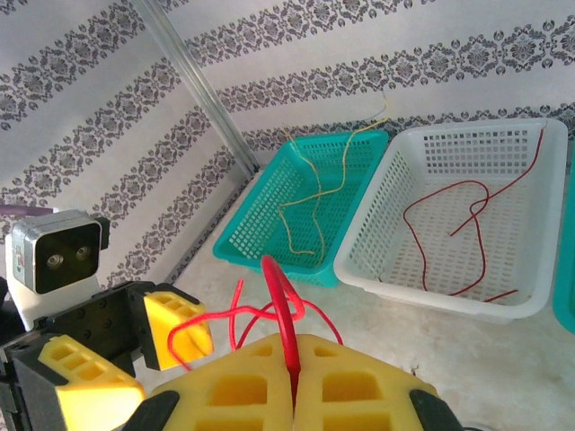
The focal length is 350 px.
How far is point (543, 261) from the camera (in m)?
0.398
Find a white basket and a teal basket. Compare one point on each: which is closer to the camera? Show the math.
White basket: pixel (426, 159), depth ≈ 67.7 cm
Teal basket: pixel (254, 233), depth ≈ 74.8 cm
Compare the depths: 67.7 < 74.8
Answer: white basket
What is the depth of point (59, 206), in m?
0.699
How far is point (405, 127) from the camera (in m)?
0.722
